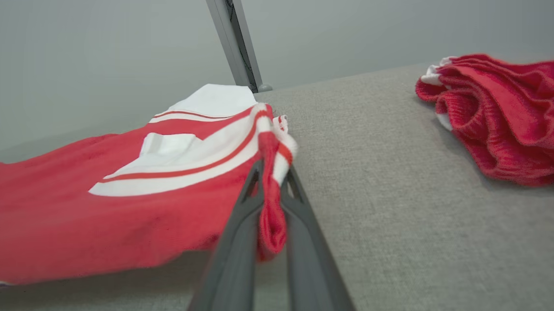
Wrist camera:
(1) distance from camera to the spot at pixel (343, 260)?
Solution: Approx. 13.4 centimeters
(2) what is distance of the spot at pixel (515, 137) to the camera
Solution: Approx. 13.6 centimeters
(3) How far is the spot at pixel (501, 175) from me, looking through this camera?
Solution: Approx. 13.9 centimeters
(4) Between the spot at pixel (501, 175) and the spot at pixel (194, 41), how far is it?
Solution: Approx. 61.3 centimeters
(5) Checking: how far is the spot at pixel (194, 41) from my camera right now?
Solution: Approx. 56.8 centimeters
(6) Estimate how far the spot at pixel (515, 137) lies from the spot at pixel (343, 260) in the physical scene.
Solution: Approx. 12.3 centimeters
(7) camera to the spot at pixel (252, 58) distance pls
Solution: Approx. 59.6 centimeters
